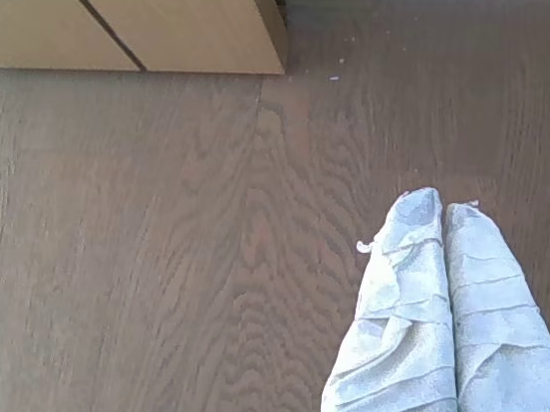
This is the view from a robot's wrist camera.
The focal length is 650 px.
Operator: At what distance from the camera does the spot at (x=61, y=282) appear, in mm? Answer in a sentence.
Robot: Its depth is about 705 mm.
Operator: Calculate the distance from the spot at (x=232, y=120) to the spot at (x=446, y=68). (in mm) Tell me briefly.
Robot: Roughly 237 mm in a straight line.
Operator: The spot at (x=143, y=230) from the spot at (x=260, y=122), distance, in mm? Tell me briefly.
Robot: ~166 mm
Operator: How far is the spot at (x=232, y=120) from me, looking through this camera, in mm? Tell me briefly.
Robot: 721 mm or so.
